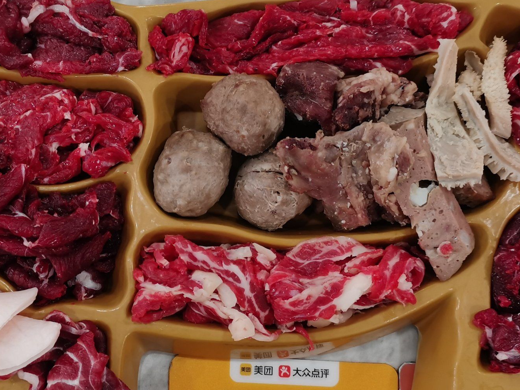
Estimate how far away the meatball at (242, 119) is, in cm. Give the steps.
Endpoints: (201, 109), (284, 109)
Real size ≈ 3.8 cm
Size in pixels = 284 − 201 = 83 px
Focal length ≈ 830 px
Depth = focal length × real size / size in pixels = 830 × 3.8 / 83 = 38.0 cm
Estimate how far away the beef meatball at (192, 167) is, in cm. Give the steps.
Endpoints: (192, 128), (192, 216)
Real size ≈ 4.0 cm
Size in pixels = 216 − 128 = 88 px
Depth = focal length × real size / size in pixels = 830 × 4.0 / 88 = 37.7 cm
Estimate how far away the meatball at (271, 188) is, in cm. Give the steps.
Endpoints: (242, 164), (287, 222)
Real size ≈ 3.3 cm
Size in pixels = √((287 − 242)² + (222 − 164)²) = 73 px
Depth = focal length × real size / size in pixels = 830 × 3.3 / 73 = 37.5 cm
